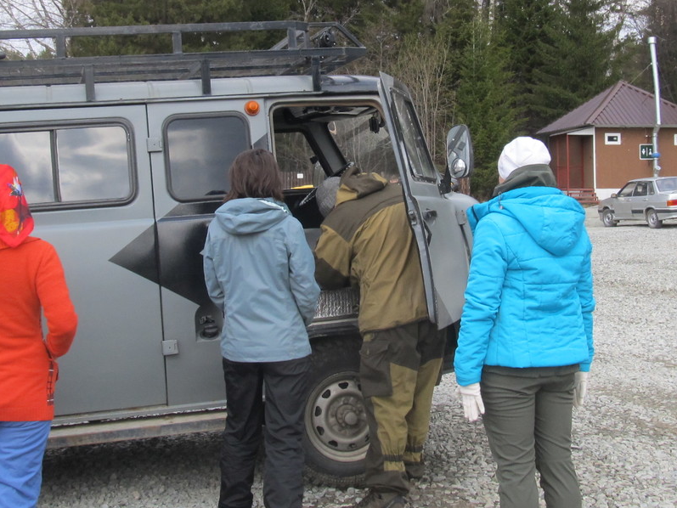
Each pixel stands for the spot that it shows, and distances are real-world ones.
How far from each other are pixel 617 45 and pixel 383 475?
43729 millimetres

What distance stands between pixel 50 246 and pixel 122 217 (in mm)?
1220

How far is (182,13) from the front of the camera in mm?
31437

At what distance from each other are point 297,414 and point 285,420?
2.6 inches

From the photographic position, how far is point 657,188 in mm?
25347

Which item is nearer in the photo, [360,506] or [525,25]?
[360,506]

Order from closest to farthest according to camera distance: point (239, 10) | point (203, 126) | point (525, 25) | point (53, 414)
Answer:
point (53, 414)
point (203, 126)
point (239, 10)
point (525, 25)

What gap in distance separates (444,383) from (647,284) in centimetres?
694

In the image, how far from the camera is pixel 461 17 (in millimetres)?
36281

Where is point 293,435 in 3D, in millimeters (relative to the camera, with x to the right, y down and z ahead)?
(-228, 896, 4358)

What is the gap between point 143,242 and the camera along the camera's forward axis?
4.78 m

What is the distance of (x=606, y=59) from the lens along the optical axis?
4294 cm

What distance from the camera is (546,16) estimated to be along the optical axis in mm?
42860

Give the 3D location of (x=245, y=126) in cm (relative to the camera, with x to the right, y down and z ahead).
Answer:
(-55, -76, 496)

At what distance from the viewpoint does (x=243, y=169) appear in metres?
4.33

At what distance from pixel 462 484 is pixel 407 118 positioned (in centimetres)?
233

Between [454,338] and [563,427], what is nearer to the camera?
[563,427]

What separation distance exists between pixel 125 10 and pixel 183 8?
7.15 feet

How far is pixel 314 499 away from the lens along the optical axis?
521cm

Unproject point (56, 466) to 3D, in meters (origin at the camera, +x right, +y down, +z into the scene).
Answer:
(-1.92, 1.43, 5.91)

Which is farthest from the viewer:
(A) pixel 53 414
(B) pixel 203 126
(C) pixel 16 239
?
(B) pixel 203 126

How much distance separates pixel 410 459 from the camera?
5.20 meters

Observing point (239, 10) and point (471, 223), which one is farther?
point (239, 10)
